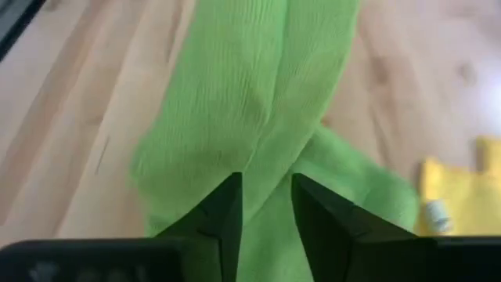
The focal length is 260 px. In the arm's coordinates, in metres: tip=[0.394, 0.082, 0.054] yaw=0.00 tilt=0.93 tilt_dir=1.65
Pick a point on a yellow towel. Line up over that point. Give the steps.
Yellow towel: at (466, 190)
Going straight down, the gripper lands at: (275, 217)
Error right in the image ≈ 0.122 m
Error up in the image ≈ 0.017 m
Image right, in the arm's axes = (cos(yaw), sin(yaw)) = (cos(0.00), sin(0.00)) = (1.000, 0.000)
Image up, in the arm's axes = (-sin(yaw), cos(yaw)) = (0.000, 1.000)
Move = error right × image right + error up × image up = 0.122 × (1.000, 0.000) + 0.017 × (0.000, 1.000) = (0.122, 0.017) m
Target = tip + move = (0.394, 0.082) + (0.122, 0.017) = (0.516, 0.099) m
Length of the move = √(0.122² + 0.017²) = 0.123 m
Lined up to begin with (within 0.02 m)? 0.123 ≥ 0.02, so no
